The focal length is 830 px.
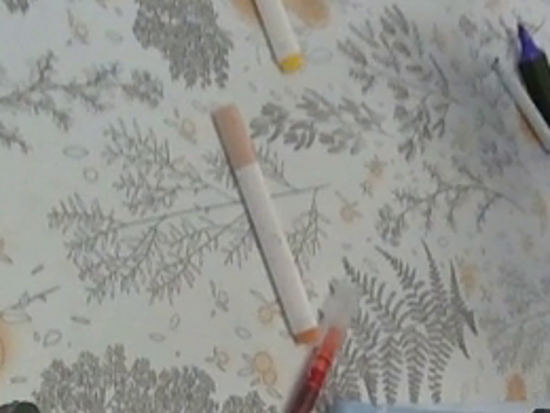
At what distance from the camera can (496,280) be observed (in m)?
0.540

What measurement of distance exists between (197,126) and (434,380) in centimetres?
20.0

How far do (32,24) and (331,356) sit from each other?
0.673 ft

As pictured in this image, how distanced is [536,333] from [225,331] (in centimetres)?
26.5

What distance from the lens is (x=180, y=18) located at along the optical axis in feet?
1.386

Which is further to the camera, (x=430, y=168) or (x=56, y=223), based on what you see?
(x=430, y=168)

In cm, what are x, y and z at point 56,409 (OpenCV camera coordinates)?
(-8.6, 8.0, 31.9)

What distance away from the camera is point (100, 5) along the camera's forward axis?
392 millimetres

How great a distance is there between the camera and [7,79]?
349 millimetres

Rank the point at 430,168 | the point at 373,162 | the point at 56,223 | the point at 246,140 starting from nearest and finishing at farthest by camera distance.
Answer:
the point at 56,223 → the point at 246,140 → the point at 373,162 → the point at 430,168

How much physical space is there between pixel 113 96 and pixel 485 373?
28.2 cm

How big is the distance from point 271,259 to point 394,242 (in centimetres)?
10.2

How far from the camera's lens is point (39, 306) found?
0.328 meters

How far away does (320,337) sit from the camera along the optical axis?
421 mm

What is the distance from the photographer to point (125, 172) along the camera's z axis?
37.4 cm

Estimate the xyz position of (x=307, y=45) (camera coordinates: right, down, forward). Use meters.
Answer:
(0.019, -0.088, 0.479)

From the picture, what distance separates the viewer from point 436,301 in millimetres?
493

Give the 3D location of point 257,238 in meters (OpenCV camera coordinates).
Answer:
(-0.009, 0.016, 0.414)

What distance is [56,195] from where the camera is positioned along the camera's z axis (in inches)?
13.70

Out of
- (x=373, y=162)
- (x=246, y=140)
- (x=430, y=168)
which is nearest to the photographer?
(x=246, y=140)

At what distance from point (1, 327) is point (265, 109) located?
0.619ft

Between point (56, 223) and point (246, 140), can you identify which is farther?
point (246, 140)
